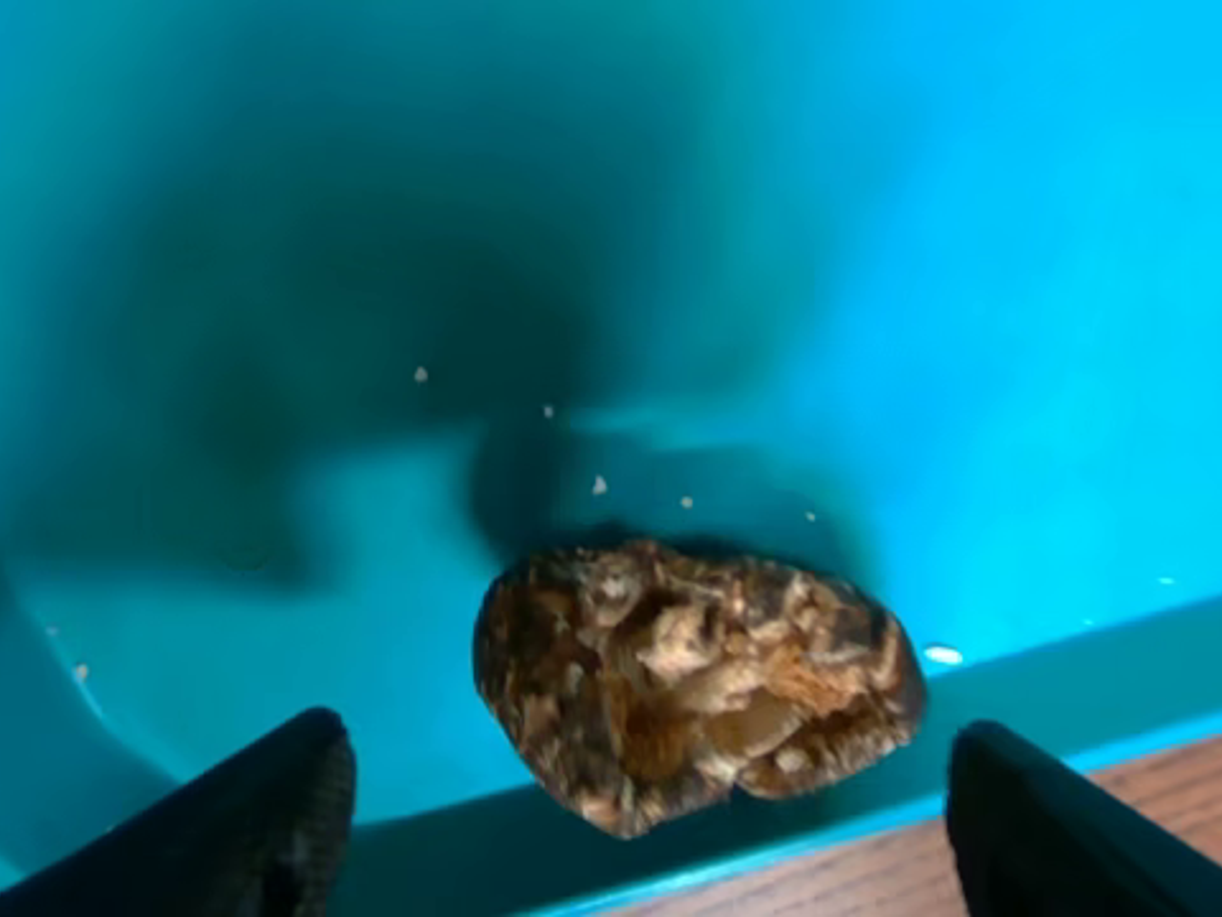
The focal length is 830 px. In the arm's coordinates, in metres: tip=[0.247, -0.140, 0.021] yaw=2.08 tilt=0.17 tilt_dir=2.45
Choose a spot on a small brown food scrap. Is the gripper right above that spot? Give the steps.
Small brown food scrap: at (688, 676)
Going straight down, the gripper lands at: (646, 753)
Error right in the picture ≈ 0.006 m
Error up in the picture ≈ 0.007 m
Picture right, in the arm's axes = (cos(yaw), sin(yaw)) = (cos(2.08), sin(2.08)) = (-0.487, 0.873)
Picture up, in the arm's axes = (-sin(yaw), cos(yaw)) = (-0.873, -0.487)
Move = error right × picture right + error up × picture up = 0.006 × (-0.487, 0.873) + 0.007 × (-0.873, -0.487) = (-0.009, 0.002) m
Target = tip + move = (0.247, -0.140) + (-0.009, 0.002) = (0.238, -0.138) m
Distance to move = √((-0.009)² + 0.002²) = 0.009 m
Lined up (within 0.02 m)? 0.009 < 0.02, so yes
